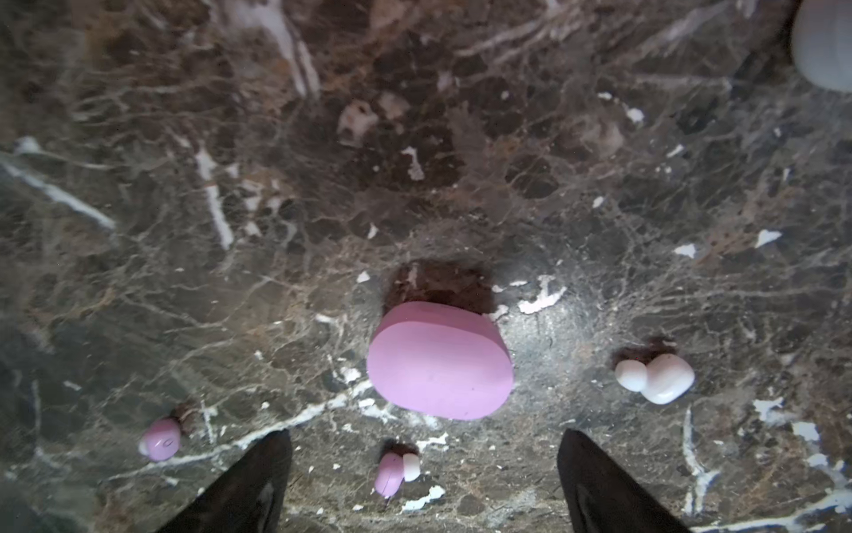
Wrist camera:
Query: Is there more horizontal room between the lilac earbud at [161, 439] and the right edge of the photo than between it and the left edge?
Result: yes
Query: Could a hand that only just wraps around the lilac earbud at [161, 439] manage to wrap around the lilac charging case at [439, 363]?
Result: no
